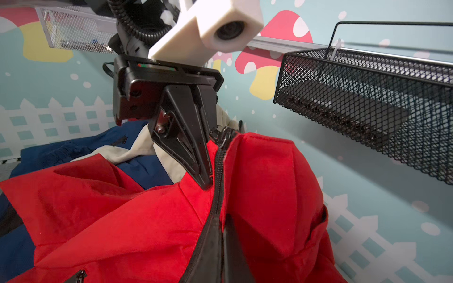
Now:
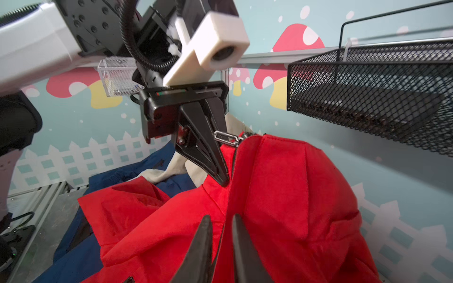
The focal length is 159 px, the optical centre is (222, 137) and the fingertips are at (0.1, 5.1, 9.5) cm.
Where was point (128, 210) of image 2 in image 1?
[77, 200]
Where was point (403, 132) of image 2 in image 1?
[382, 142]
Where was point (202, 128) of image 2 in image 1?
[188, 118]
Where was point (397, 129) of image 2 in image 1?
[377, 138]
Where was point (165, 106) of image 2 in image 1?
[146, 81]
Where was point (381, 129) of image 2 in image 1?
[362, 136]
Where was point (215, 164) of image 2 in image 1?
[198, 162]
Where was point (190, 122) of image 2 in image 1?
[176, 109]
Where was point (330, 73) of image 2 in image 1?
[317, 71]
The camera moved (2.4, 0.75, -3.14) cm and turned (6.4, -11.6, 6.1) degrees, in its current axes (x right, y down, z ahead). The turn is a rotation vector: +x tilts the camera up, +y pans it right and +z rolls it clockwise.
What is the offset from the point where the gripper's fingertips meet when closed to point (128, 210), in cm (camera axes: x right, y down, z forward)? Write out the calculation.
Match in image 1: (77, 200)
Lens distortion: small, but non-square pixels can throw off triangulation
Depth by eye ≈ 27.7 cm
Right of the camera ≈ -16.5 cm
Down from the camera ≈ 11.9 cm
From the fingertips = (right, down, depth) − fingertips = (-16.5, 11.9, 27.7) − (0.1, 5.1, 9.5) = (-16.6, 6.8, 18.2) cm
Is that point where the fingertips would close? no
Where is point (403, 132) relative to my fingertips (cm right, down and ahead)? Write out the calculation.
Match in image 1: (382, 142)
Lens distortion: small
Corrected for the turn = (382, 142) rotated by (-6.4, 11.6, -6.1) degrees = (466, 140)
Parallax in x = 466 − 403 = 63 px
Pixels from centre = 466 − 222 = 244 px
Depth = (focal length × move right − pixels from centre × move ahead) / parallax = (159 × 2.4 − 244 × (-3.14)) / 63 = (381.6 − (-766.16)) / 63 = 1147.76 / 63 = 18.2 cm
Right of the camera ≈ 20.9 cm
Down from the camera ≈ -0.4 cm
From the fingertips = (right, down, depth) − fingertips = (20.9, -0.4, 18.2) − (0.1, 5.1, 9.5) = (20.8, -5.5, 8.7) cm
Is that point where the fingertips would close? no
